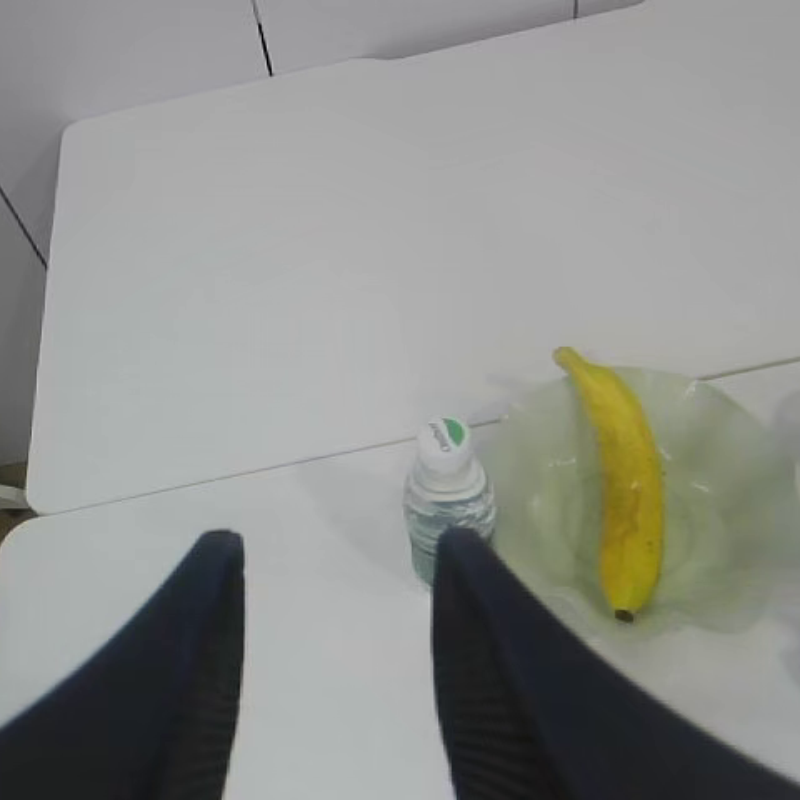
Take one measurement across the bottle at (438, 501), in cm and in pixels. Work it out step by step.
Real size ≈ 5.7 cm
Edges: (404, 507), (493, 492)
Size in the image = sqrt((493 - 404)^2 + (507 - 492)^2) = 90 px
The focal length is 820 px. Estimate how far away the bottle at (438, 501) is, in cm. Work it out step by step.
Depth = focal length * real size / size in the image = 820 * 5.7 / 90 = 51.9 cm
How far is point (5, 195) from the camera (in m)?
1.172
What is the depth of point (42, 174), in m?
1.156
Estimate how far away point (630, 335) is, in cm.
72.8
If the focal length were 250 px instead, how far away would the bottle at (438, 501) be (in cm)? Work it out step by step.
Depth = focal length * real size / size in the image = 250 * 5.7 / 90 = 15.8 cm
